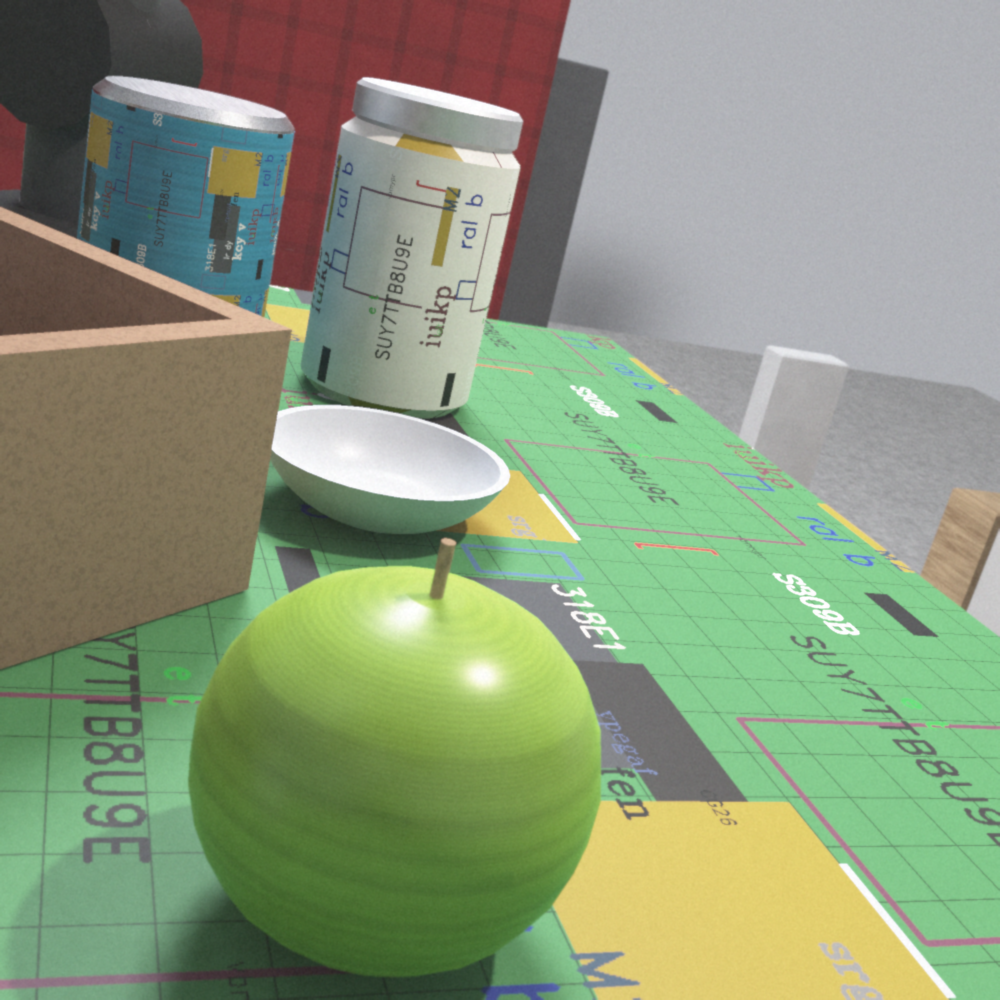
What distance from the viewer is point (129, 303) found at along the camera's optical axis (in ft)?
1.090

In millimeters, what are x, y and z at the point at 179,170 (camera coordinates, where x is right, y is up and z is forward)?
(-113, 116, 434)

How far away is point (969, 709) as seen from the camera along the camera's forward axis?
37.6 cm

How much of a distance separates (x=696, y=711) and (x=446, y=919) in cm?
15.8

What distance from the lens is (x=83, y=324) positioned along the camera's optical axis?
0.344 meters

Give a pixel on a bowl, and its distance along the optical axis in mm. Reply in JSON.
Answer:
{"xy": [384, 466], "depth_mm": 441}

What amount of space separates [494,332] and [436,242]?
22.3 centimetres

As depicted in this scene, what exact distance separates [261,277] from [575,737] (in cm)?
31.5

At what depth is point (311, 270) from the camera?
3.070 feet

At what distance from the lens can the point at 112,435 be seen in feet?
0.915

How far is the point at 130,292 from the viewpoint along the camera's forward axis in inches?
13.04

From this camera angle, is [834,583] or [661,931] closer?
[661,931]

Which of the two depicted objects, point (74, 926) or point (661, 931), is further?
point (661, 931)

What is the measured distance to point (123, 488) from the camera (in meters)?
0.288

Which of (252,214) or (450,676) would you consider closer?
(450,676)

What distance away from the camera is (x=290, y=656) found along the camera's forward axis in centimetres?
19.6

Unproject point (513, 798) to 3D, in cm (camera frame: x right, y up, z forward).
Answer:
(0.2, -4.6, 19.0)

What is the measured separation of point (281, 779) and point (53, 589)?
11.9cm
